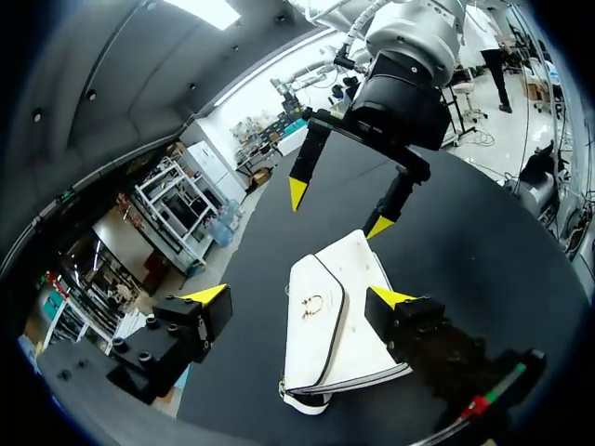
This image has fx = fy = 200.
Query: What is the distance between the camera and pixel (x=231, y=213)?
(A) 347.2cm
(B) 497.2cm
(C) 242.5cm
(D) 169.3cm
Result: A
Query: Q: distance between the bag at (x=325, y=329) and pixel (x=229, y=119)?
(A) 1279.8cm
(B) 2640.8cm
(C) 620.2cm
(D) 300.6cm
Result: C
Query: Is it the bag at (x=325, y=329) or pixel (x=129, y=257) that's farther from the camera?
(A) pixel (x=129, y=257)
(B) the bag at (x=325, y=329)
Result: A
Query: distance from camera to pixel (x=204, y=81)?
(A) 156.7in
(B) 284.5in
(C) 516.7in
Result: A
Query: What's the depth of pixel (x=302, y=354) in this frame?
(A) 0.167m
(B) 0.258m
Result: A
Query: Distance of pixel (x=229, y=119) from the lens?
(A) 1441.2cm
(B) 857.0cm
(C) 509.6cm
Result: C
